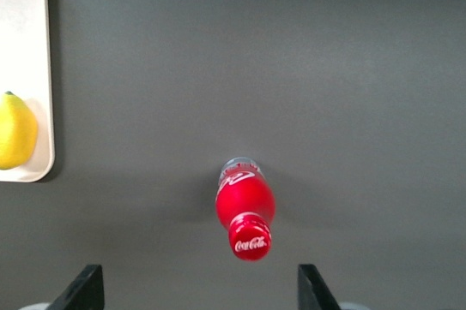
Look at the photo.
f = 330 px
Q1. How do I get my jaws over to the tray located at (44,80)? Need all three directions. Measure in cm.
A1. Left by 19.0 cm, up by 11.1 cm, forward by 23.6 cm.

Q2. Test item: indicate whether the lemon is located left or right of the gripper.
A2. Left.

Q3. State whether the bottle appears left or right of the gripper.
A3. Right.

Q4. Robot, how far forward along the approach axis is the lemon from your fingertips? Measure in cm.
A4. About 19.5 cm.

Q5. Suppose you drive the end effector forward by 20 cm. Would you still come up short of the bottle?
A5. Nope.

